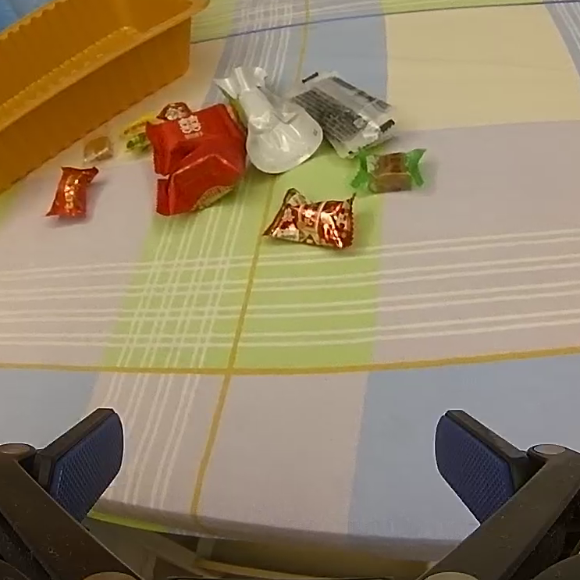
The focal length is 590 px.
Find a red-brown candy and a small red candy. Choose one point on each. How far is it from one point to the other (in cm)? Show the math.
Red-brown candy: pixel (312, 221), depth ≈ 32.3 cm
Small red candy: pixel (71, 191), depth ≈ 39.8 cm
Offset in the image plane ≈ 17.0 cm
Depth offset = 39.8 - 32.3 = 7.5 cm
Straight-line distance = sqrt(offset in the image plane^2 + depth offset^2) = sqrt(17.0^2 + 7.5^2) = 18.6 cm
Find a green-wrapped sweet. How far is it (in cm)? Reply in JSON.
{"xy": [390, 172], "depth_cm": 33.4}
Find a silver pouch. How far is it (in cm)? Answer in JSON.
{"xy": [346, 112], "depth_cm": 36.5}
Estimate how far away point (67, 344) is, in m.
0.33
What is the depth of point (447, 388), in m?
0.26
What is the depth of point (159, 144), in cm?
38.7
